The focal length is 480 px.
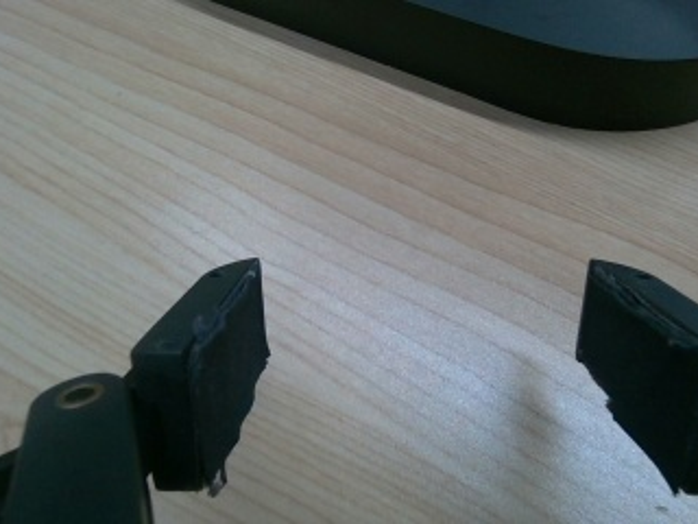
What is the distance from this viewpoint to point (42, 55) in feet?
0.671

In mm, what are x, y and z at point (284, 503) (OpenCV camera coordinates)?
(-15, 59, 117)

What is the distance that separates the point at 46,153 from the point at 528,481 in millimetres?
191

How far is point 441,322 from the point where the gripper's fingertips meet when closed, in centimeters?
2.6

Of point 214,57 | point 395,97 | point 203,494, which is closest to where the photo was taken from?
point 203,494

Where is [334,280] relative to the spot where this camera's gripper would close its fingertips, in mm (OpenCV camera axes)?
(-20, -1, 31)

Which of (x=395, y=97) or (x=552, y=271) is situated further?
(x=395, y=97)

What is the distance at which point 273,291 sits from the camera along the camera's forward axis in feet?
0.469

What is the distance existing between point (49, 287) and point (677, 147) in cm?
20.8

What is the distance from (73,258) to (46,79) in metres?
0.090

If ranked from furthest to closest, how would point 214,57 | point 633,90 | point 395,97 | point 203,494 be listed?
point 214,57, point 395,97, point 633,90, point 203,494

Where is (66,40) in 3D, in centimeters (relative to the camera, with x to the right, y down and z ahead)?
(-11.9, -9.4, 20.8)

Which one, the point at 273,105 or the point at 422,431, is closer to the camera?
the point at 422,431

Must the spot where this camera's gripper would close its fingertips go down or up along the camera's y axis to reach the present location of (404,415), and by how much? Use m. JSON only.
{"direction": "down", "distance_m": 0.034}

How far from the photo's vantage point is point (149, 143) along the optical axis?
0.577ft

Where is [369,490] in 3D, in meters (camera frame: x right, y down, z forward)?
(0.005, 0.056, 0.115)

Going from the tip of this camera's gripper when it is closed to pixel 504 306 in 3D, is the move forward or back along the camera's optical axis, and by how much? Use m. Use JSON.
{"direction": "forward", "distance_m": 0.021}

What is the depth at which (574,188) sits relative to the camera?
0.148 m

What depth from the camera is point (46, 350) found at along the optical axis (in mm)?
142

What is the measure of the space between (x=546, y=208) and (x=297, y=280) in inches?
3.18

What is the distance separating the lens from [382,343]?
132 millimetres

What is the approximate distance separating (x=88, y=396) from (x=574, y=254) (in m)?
0.127

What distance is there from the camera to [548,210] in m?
0.145

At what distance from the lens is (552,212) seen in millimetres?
145

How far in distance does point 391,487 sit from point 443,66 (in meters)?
0.137

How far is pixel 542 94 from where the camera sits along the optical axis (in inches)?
6.04

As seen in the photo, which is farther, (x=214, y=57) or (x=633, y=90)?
(x=214, y=57)
